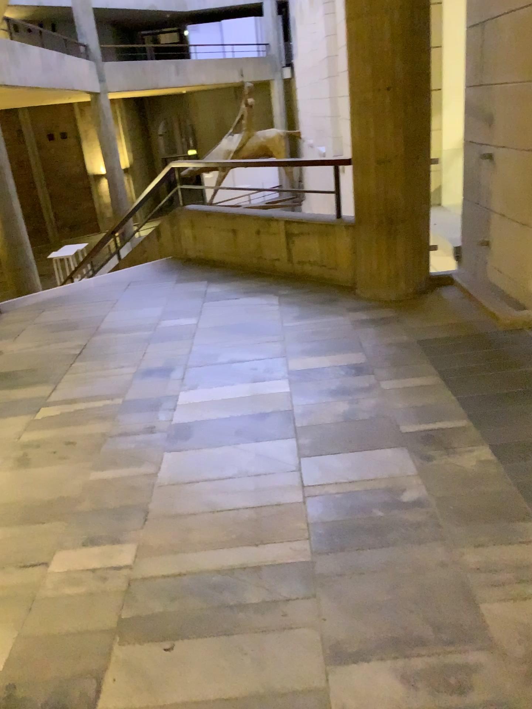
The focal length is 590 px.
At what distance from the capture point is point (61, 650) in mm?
1688

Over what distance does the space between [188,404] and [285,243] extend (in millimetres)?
2288

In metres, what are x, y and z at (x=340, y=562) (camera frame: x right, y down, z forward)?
(0.24, 0.69, 1.89)

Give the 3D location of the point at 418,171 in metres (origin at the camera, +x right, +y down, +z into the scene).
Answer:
(1.01, -1.15, 3.88)

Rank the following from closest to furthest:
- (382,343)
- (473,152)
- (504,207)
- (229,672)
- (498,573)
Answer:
(229,672)
(498,573)
(382,343)
(504,207)
(473,152)

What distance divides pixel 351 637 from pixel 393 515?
530 millimetres

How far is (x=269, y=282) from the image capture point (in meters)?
4.91

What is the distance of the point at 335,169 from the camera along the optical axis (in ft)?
14.3

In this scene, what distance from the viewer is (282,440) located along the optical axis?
8.57 ft

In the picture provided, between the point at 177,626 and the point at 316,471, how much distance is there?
0.85m

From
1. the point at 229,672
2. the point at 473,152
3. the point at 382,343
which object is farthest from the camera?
the point at 473,152

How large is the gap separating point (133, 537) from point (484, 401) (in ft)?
5.40

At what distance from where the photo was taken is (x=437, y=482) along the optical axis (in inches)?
86.8

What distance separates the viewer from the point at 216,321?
13.7ft

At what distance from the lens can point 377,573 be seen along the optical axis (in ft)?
5.99

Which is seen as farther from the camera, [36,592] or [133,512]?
[133,512]

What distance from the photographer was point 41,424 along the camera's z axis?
3021mm

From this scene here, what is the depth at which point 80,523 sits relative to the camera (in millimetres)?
2217

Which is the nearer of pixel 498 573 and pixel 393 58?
pixel 498 573

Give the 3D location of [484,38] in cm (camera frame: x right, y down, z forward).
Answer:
(144, -201, 385)

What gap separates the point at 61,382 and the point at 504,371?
247 cm

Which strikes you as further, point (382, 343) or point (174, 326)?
point (174, 326)

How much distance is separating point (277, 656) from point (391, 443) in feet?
3.64
